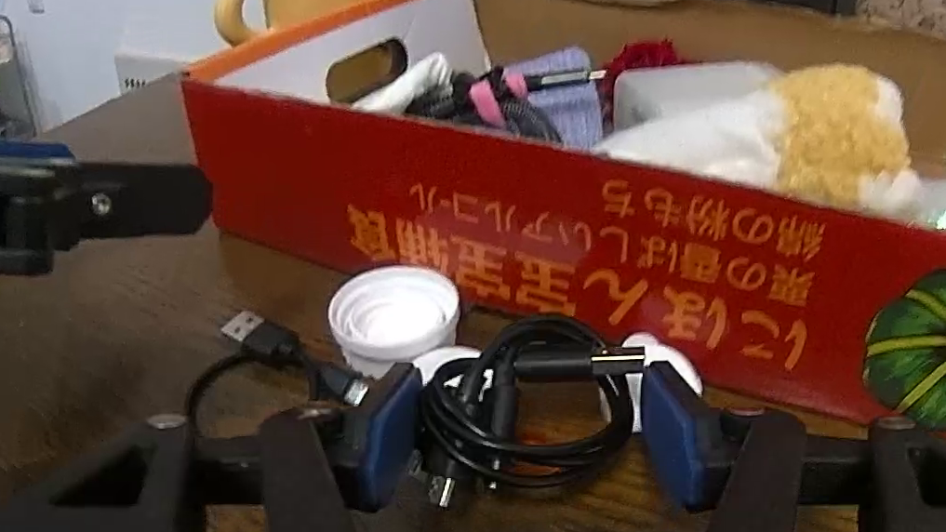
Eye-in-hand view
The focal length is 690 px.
Prompt: Consider two claims. First: the white-and-yellow plush toy is farther from the lens than the purple pouch. Second: the purple pouch is farther from the lens than the white-and-yellow plush toy. Which one is wrong, the first claim or the second claim?
Response: The first claim.

Prompt: If the arm drove the camera straight at either of the purple pouch or the white-and-yellow plush toy at the same speed, which would leave less time to stop before impact?
Response: The white-and-yellow plush toy.

Prompt: Swinging the camera left or right would put the white-and-yellow plush toy closer to the centre of view. Which is it?
Response: Right.

Prompt: In a horizontally flipped copy of this photo, which side of the purple pouch would the white-and-yellow plush toy be on: right or left?
Response: Left.

Prompt: In a y-up frame laid over the photo, is the y component of the offset vector from the white-and-yellow plush toy toward the white ribbed plastic cap at pixel <394, 313> positive or negative?
Response: Negative.

Prompt: If the white ribbed plastic cap at pixel <394, 313> slid into the purple pouch, which way would the purple pouch get knocked from the camera's view, left or right?
Response: Right.

